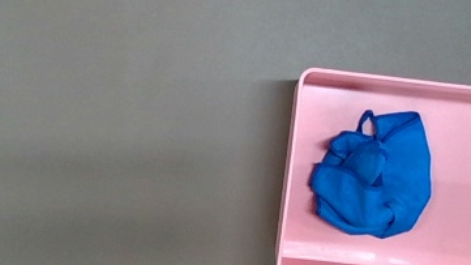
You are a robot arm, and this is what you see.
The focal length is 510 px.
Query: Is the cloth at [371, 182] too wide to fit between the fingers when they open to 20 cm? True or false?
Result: false
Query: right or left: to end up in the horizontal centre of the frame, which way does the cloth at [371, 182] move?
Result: left
